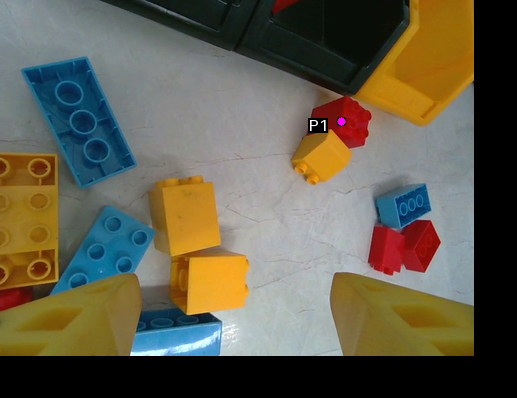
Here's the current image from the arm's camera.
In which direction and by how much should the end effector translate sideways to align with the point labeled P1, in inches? right by 3.4 in
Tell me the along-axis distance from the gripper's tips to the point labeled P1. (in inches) approximately 6.3 in
